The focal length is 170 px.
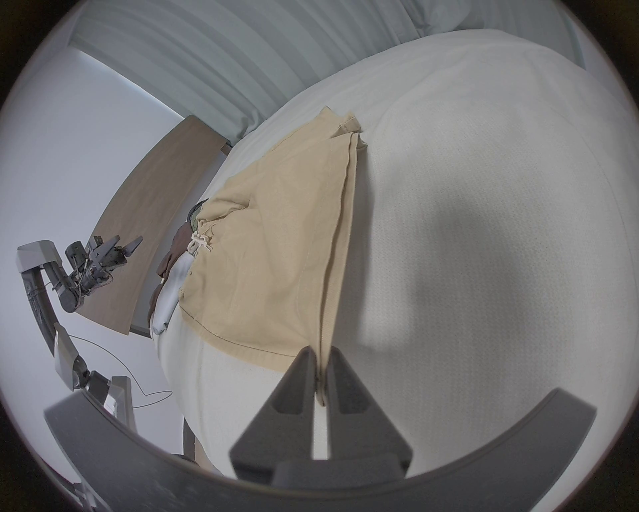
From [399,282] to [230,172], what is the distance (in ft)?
2.61

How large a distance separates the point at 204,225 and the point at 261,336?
0.37m

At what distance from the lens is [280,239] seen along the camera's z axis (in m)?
0.15

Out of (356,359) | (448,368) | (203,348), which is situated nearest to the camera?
(448,368)

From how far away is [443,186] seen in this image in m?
0.10

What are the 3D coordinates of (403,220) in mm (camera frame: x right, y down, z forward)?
(59, -26, 113)

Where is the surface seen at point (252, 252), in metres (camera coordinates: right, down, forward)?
(-0.078, -0.006, 0.196)

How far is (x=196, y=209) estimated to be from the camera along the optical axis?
543 millimetres

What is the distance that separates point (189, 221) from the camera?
0.53m

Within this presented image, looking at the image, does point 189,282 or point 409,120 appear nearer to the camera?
point 409,120

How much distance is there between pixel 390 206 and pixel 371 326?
0.288 ft

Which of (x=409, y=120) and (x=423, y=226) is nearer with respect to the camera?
(x=423, y=226)

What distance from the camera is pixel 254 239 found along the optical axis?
0.666 ft

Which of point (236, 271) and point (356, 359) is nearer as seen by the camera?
point (356, 359)

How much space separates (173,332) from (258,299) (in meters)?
0.37

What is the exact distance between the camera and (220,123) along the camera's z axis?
97.0 cm

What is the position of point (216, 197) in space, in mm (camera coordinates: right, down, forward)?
(-203, -119, 303)

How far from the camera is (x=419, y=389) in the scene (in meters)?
0.07

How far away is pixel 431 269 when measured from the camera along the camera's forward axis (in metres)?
0.09

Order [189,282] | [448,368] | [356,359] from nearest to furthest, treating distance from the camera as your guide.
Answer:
1. [448,368]
2. [356,359]
3. [189,282]

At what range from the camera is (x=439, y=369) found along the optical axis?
6.8 cm

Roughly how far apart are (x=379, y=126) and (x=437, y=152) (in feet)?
0.31

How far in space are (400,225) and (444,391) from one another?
4.09 inches
